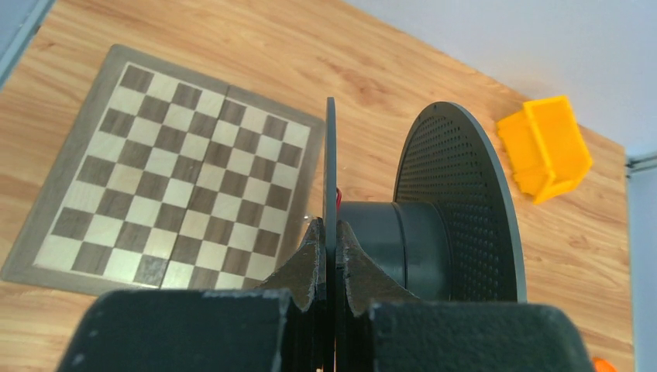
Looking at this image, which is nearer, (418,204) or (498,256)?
(498,256)

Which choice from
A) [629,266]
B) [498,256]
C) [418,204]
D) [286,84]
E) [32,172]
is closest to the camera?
[498,256]

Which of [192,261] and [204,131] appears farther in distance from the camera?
[204,131]

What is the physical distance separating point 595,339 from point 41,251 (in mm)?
875

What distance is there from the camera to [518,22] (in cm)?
54.9

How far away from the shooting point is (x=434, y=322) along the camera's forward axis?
34 mm

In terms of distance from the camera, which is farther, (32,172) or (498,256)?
(32,172)

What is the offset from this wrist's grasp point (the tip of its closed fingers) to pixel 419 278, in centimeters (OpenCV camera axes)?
(4.2, 2.5, 1.0)

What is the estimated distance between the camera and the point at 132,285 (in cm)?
36.2

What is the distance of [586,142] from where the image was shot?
0.748 m

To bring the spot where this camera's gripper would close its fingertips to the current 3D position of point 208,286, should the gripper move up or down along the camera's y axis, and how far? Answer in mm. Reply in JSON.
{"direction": "down", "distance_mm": 96}

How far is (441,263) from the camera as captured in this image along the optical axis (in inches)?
6.29

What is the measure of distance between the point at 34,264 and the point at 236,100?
285 millimetres

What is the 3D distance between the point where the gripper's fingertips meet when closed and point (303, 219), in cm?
29.7

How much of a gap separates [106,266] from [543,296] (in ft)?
2.155

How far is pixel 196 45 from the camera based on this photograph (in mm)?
471

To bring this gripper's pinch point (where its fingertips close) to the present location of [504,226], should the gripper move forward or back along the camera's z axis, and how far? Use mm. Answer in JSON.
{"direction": "back", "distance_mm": 30}

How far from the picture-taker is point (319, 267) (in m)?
0.094

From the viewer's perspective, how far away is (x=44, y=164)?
1.231 ft

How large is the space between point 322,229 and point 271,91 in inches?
16.18

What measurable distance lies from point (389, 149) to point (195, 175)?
0.984 ft

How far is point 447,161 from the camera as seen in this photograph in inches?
6.58

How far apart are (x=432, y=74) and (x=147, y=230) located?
53.1 centimetres

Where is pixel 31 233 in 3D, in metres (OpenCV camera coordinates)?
(-0.313, 0.046, 0.341)

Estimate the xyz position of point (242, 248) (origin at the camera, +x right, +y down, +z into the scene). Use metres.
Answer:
(-0.114, 0.073, 0.412)

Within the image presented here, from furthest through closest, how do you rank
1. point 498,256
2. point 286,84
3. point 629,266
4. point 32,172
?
point 629,266
point 286,84
point 32,172
point 498,256

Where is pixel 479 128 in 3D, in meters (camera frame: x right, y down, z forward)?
(0.062, -0.026, 0.142)
